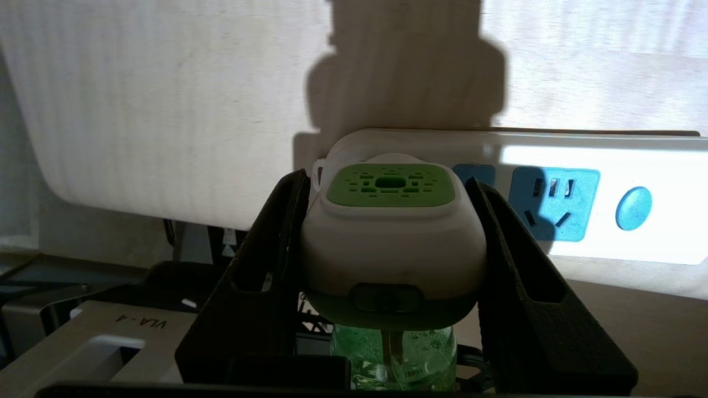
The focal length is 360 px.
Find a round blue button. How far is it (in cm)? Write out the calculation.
Pixel: (633, 208)
Opposite edges: (621, 228), (647, 189)
Apparent size = sqrt((647 - 621)**2 + (228 - 189)**2) = 47 px
Real size ~ 2.3 cm
Distance from the camera = focal length * real size / apparent size = 360 * 2.3 / 47 = 17.6 cm
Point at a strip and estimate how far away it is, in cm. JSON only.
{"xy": [635, 160], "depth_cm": 17.1}
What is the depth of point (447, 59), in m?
0.172
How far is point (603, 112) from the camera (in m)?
0.170
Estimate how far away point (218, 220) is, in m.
0.242
